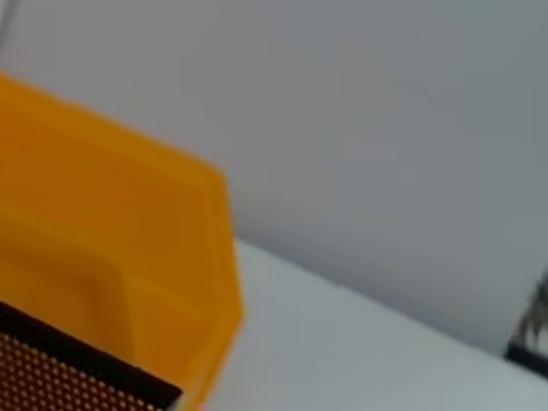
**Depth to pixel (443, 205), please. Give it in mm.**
841 millimeters

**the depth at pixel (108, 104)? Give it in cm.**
87.3 centimeters

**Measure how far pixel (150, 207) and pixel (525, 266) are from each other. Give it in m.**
0.363 meters

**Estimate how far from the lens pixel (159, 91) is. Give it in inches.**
34.0 inches

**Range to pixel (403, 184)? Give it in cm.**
84.2 centimeters

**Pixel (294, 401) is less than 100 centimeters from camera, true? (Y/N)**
Y

